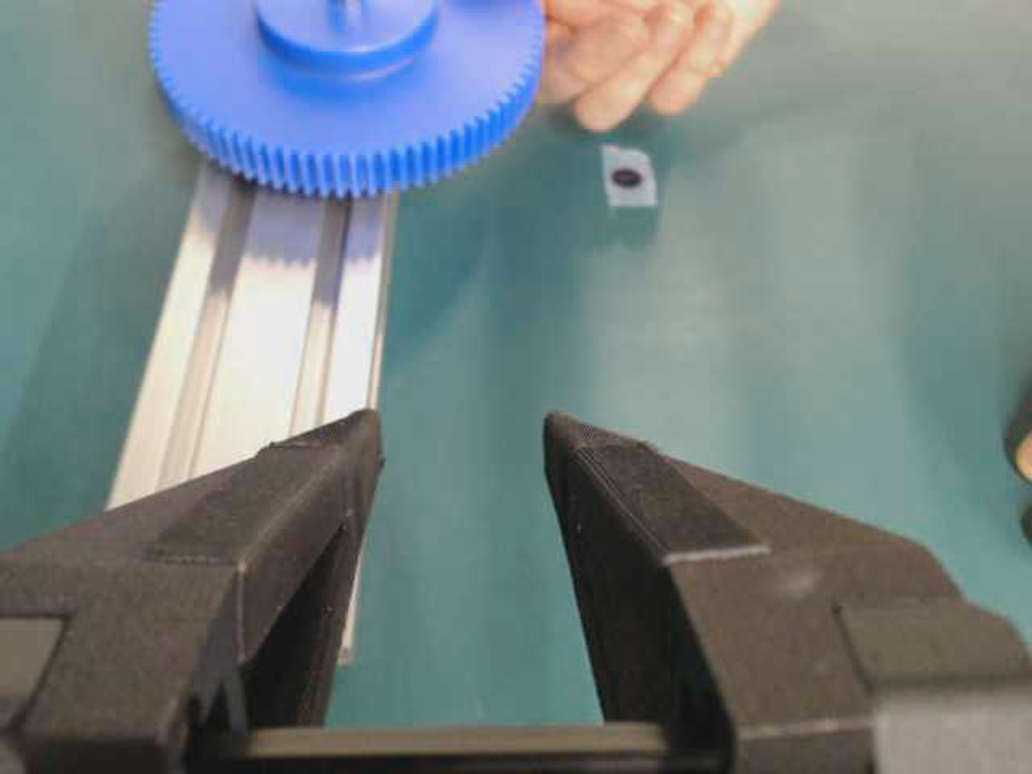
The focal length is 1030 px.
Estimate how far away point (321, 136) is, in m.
0.29
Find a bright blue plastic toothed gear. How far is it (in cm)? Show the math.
Position in the image: (320, 97)
Edge pixels: (168, 98), (532, 98)
Size in pixels = 532 - 168 = 364 px
Actual size ~ 10.8 cm
Distance = focal length * actual size / size in pixels = 1030 * 10.8 / 364 = 30.6 cm
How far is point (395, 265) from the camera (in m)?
0.35
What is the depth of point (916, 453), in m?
0.31
